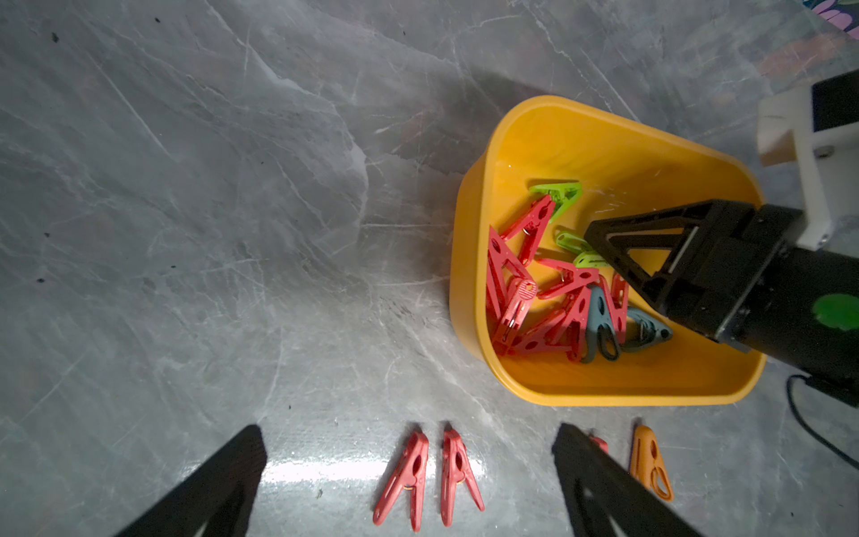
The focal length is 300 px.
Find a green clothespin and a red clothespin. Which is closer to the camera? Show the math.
Green clothespin: pixel (588, 260), depth ≈ 24.3 cm
Red clothespin: pixel (457, 472), depth ≈ 20.2 cm
Compare the depths: 20.2 < 24.3
Closer: red clothespin
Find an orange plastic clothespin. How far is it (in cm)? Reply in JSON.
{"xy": [648, 470], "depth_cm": 25.1}
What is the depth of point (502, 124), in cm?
16.5
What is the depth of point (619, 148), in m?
0.209
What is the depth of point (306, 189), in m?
0.194
